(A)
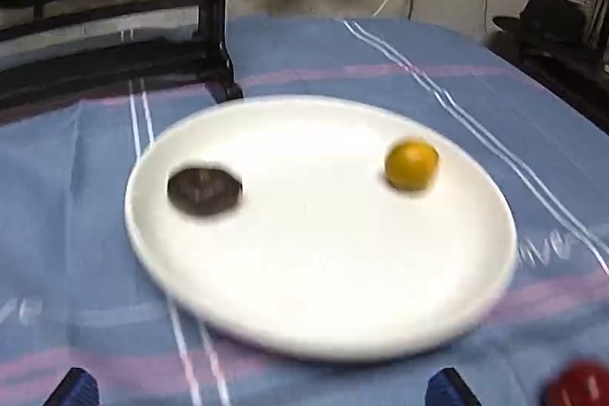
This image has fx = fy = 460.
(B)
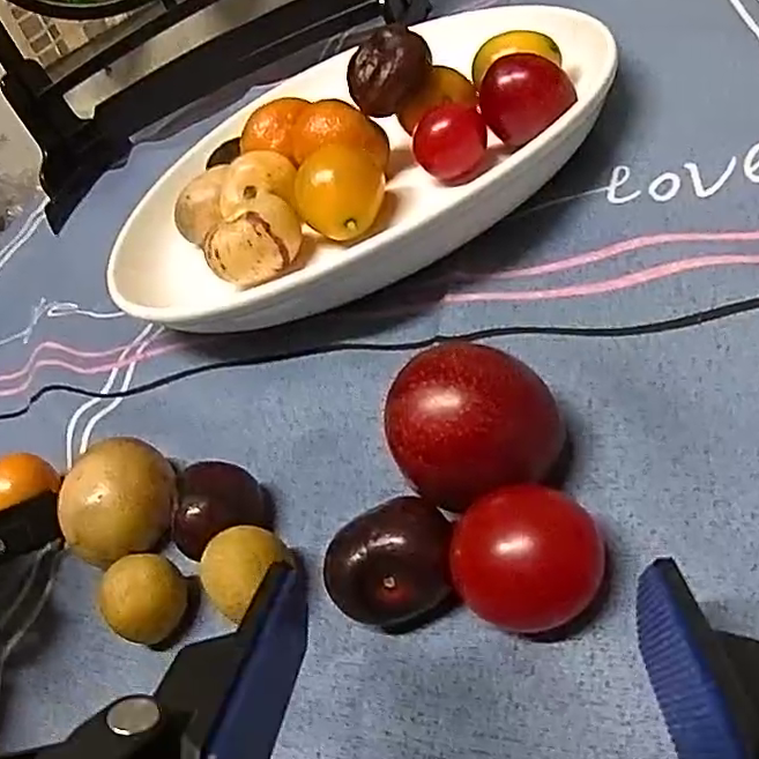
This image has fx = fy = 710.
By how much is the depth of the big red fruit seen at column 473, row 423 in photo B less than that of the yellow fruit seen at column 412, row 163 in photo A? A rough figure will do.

16 cm

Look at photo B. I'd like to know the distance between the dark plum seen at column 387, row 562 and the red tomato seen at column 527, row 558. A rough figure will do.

about 3 cm

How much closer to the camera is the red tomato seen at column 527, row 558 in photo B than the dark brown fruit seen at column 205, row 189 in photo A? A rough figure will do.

16 cm

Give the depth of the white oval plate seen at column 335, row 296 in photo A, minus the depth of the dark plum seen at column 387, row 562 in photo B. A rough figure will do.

11 cm

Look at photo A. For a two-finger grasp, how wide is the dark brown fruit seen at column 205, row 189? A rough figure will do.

about 5 cm

